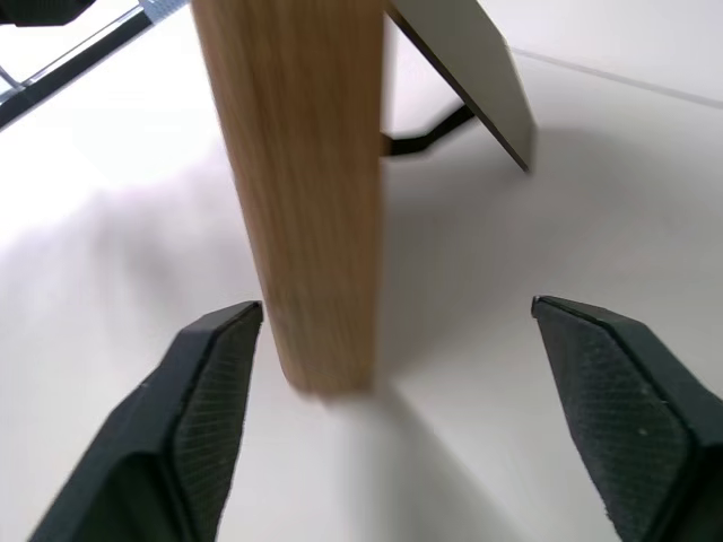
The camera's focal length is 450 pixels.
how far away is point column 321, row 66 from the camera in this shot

About 8 cm

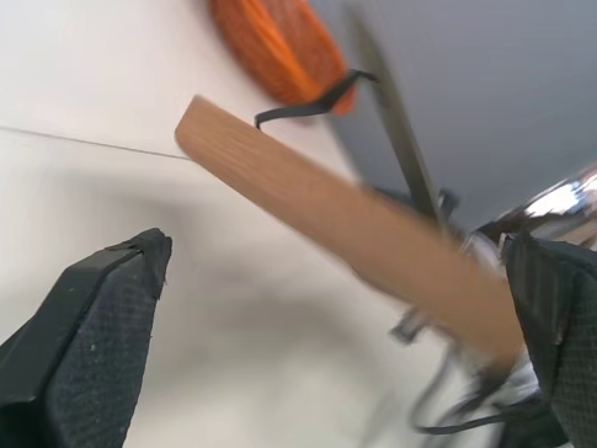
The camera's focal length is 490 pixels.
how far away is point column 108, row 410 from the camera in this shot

About 7 cm

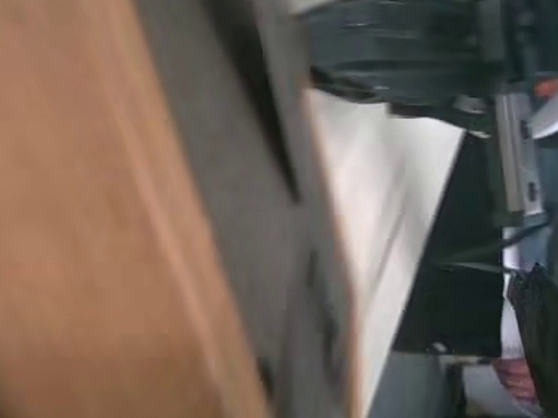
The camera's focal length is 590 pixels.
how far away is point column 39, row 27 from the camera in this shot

About 4 cm

